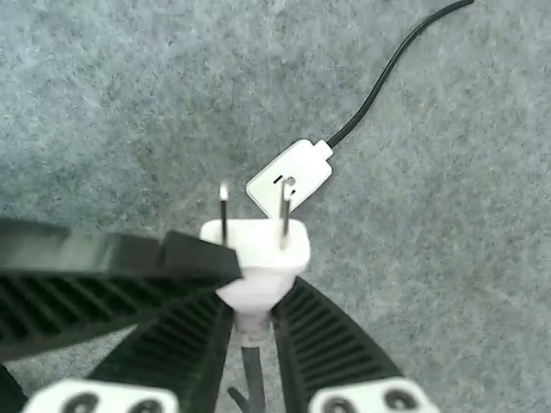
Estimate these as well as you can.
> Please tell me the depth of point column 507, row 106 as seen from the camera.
~264 mm
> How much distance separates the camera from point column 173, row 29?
~230 mm
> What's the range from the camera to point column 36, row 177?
~234 mm
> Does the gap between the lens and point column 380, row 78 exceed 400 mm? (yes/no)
No
